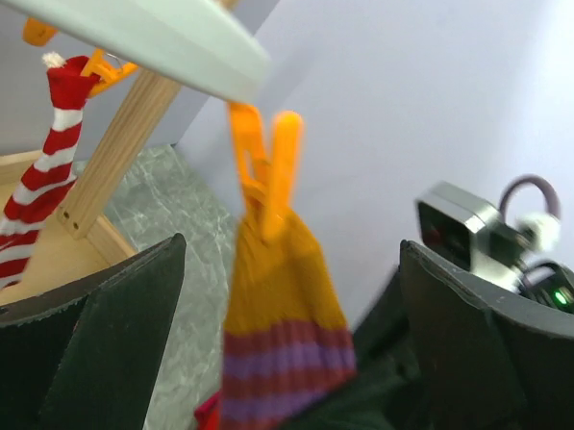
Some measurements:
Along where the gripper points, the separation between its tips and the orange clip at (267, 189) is 0.022 metres.
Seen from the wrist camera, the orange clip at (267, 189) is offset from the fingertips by 0.010 metres left.
